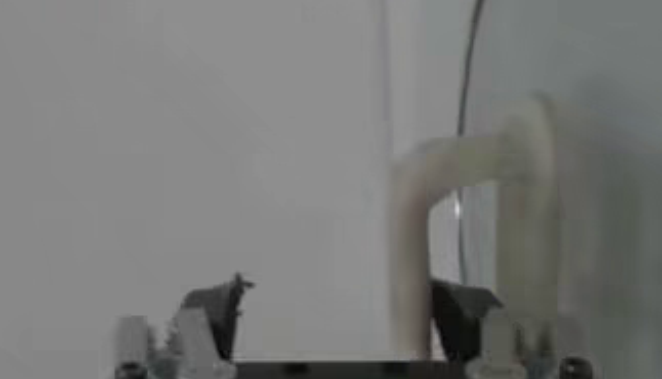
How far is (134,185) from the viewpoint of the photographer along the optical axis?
529 millimetres

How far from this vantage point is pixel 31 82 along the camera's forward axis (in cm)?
49.9

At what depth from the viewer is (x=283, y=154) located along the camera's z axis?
1.812 ft

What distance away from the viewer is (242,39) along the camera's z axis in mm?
529

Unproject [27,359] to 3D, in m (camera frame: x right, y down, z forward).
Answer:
(-0.242, 0.135, 0.532)

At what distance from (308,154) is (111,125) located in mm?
159

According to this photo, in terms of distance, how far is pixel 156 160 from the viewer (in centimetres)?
53.0

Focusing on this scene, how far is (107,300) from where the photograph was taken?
1.770ft

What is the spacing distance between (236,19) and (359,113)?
4.96 inches

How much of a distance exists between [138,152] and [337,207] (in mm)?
169

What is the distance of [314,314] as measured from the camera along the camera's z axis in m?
0.580

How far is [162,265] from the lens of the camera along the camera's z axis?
0.544 metres

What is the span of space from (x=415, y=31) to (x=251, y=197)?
7.61 inches

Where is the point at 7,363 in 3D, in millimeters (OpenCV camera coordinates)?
(-257, 138, 529)
